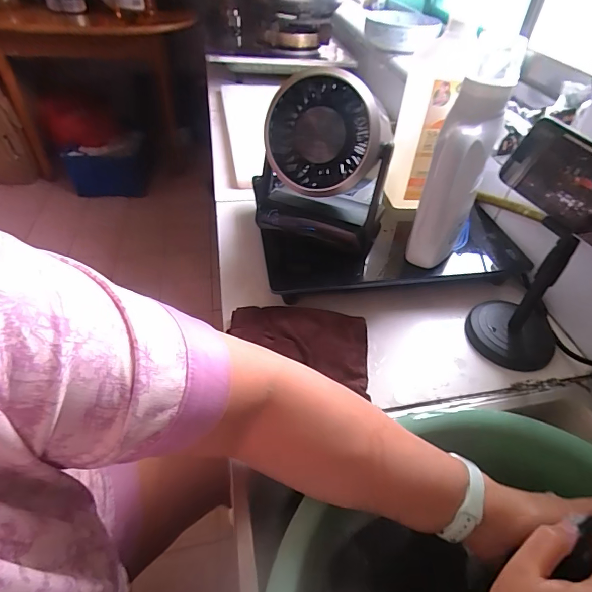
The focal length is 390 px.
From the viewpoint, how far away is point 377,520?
39.5 centimetres

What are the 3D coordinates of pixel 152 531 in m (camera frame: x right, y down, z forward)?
(-0.230, 0.383, 0.655)

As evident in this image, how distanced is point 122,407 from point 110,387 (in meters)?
0.014

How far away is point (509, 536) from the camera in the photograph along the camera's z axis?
1.008 feet

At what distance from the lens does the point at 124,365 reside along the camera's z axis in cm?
21.8

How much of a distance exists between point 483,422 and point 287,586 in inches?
9.43

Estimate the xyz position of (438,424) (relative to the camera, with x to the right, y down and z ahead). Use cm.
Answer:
(15.1, 13.5, 40.0)

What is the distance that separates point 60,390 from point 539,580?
0.322m

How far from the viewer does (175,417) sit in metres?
0.243

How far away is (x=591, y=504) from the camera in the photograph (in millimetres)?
320

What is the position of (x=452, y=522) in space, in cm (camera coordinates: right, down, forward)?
(13.1, 18.8, 31.7)

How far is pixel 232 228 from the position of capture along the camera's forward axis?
656 millimetres

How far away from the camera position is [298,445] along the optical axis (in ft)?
0.961

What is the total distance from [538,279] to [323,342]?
25.9cm

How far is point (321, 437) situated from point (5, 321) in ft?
0.684

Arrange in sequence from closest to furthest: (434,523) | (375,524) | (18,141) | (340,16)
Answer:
(434,523)
(375,524)
(340,16)
(18,141)

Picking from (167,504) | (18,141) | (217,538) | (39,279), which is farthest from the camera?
(18,141)

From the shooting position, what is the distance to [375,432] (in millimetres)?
310

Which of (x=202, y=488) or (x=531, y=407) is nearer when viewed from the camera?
(x=531, y=407)

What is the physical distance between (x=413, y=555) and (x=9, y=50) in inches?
103.36

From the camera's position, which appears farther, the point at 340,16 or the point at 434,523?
the point at 340,16

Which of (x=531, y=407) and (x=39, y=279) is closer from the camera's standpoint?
(x=39, y=279)

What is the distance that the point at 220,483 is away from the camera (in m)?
0.686
